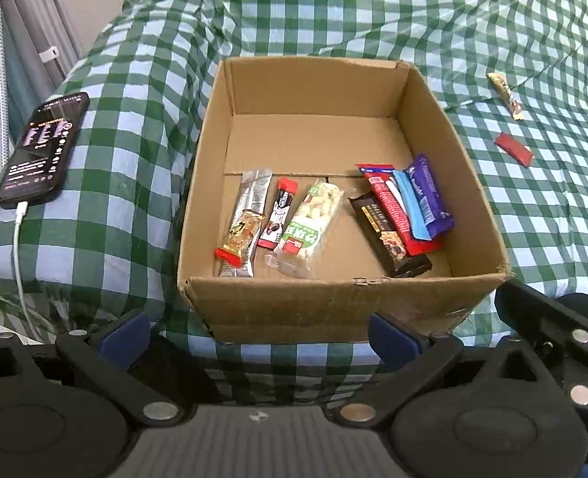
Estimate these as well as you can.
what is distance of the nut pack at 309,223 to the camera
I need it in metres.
About 0.350 metres

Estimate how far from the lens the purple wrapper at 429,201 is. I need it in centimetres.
About 36.5 centimetres

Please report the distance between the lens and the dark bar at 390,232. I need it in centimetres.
About 35.8 centimetres

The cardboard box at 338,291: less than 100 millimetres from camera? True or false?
False

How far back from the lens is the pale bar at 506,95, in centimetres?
About 55.6 centimetres

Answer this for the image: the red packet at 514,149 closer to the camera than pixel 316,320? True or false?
False

